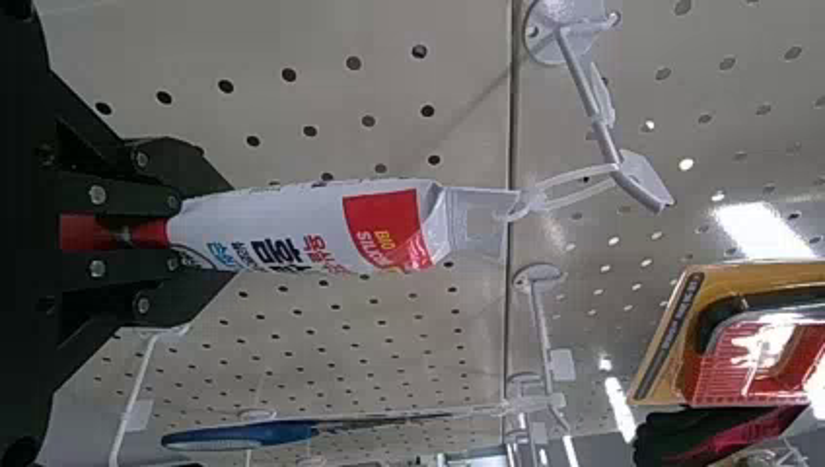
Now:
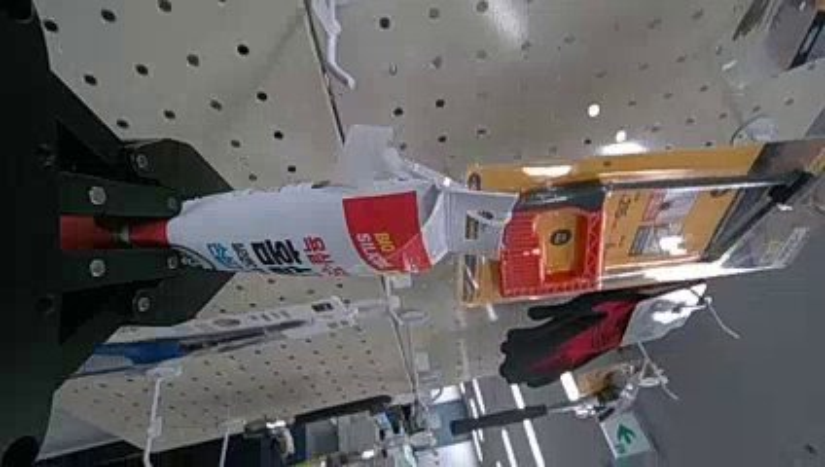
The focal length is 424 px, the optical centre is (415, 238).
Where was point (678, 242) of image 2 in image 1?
out of view
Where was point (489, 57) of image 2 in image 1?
[713, 121]
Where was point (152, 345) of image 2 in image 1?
[282, 427]
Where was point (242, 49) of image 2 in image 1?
[424, 109]
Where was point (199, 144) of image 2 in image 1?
hidden
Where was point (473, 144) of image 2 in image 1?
[657, 215]
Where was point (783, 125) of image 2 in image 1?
out of view
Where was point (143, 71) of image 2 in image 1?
[310, 131]
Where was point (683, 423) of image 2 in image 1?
out of view
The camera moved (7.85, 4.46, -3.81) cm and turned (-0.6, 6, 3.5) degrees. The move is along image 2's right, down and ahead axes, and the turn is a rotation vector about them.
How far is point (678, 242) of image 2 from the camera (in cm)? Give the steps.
Same point in image 1: out of view, so can't triangulate
Depth by eye ≈ 31.3 cm
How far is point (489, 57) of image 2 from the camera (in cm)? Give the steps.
Same point in image 1: (713, 121)
Lens distortion: small
Corrected for the turn = (713, 121) rotated by (0.6, -6, -3.5) degrees = (645, 108)
Parallax in x = 645 − 489 = 156 px
Pixels from centre = 645 − 415 = 230 px
Depth = (focal length × move right − pixels from centre × move ahead) / parallax = (424 × 7.85 − 230 × (-3.81)) / 156 = (3328.4 − (-876.3)) / 156 = 4204.7 / 156 = 27.0 cm
